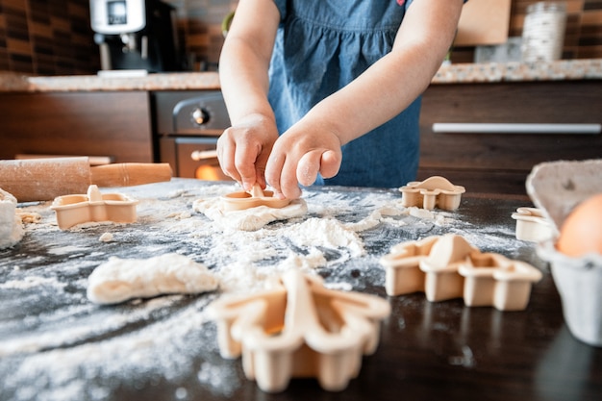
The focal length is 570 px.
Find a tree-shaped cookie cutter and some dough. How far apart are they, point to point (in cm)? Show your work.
Tree-shaped cookie cutter: at (300, 332), depth ≈ 27.5 cm
Dough: at (148, 278), depth ≈ 34.4 cm
Gap across the image ≈ 9.3 cm
Depth gap = 34.4 - 27.5 = 6.9 cm
Distance = √(gap across the image² + depth gap²) = √(9.3² + 6.9²) = 11.6 cm
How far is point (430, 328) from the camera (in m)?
0.315
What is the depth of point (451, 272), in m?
0.333
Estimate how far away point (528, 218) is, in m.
0.422
